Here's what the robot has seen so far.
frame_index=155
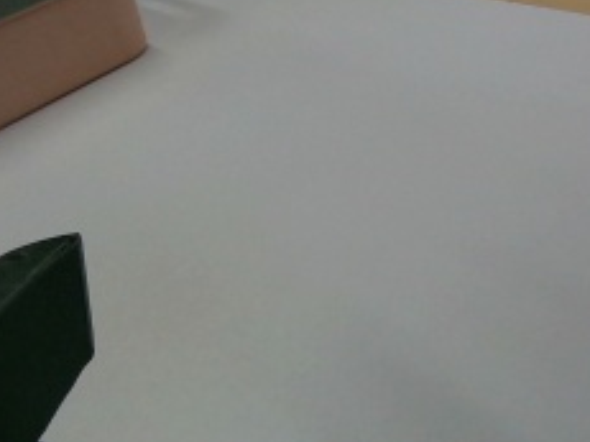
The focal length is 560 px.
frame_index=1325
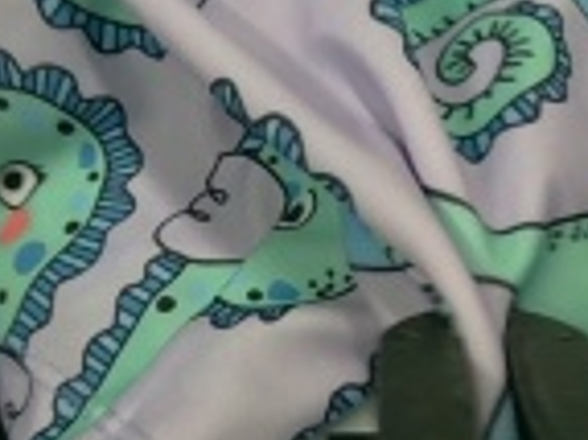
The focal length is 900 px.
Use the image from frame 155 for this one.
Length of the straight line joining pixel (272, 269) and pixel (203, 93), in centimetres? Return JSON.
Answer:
{"estimate_cm": 19.4}
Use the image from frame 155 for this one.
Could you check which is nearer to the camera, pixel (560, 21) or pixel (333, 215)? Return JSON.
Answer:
{"estimate": "pixel (333, 215)"}
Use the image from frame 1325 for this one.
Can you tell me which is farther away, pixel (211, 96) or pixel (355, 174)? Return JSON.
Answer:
{"estimate": "pixel (211, 96)"}
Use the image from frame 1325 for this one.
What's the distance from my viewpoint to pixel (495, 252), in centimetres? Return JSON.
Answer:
{"estimate_cm": 11.0}
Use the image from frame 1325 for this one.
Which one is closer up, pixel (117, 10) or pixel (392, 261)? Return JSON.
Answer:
{"estimate": "pixel (392, 261)"}
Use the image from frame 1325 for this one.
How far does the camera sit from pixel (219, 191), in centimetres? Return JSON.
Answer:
{"estimate_cm": 13.3}
